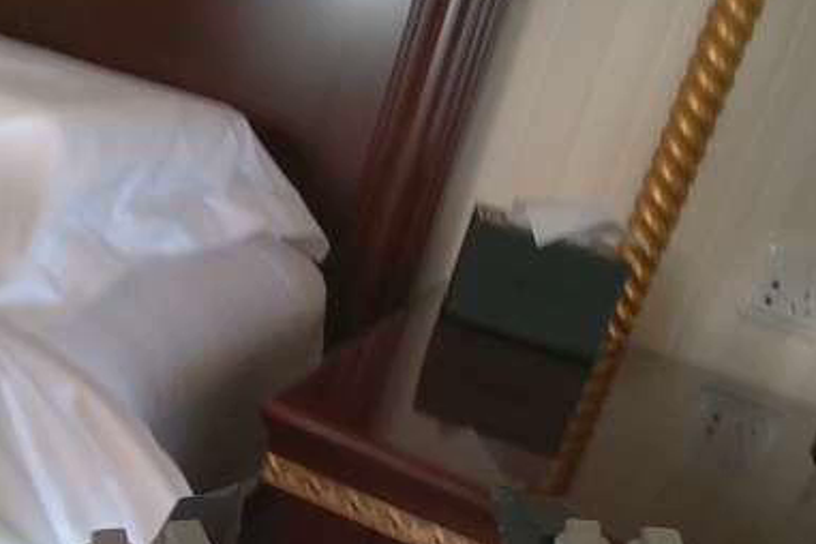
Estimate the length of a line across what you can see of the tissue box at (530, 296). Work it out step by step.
Actual size ≈ 9.6 cm
Opposite edges: (514, 340), (550, 244)
Size in pixels = √((550 − 514)² + (340 − 244)²) = 103 px
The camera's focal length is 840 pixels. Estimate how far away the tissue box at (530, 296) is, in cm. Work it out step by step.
Depth = focal length × actual size / size in pixels = 840 × 9.6 / 103 = 78.3 cm
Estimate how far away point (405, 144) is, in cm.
92.9
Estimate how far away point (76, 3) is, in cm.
99.6
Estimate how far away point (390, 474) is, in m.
0.540
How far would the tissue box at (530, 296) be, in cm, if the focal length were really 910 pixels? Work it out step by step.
Depth = focal length × actual size / size in pixels = 910 × 9.6 / 103 = 84.8 cm
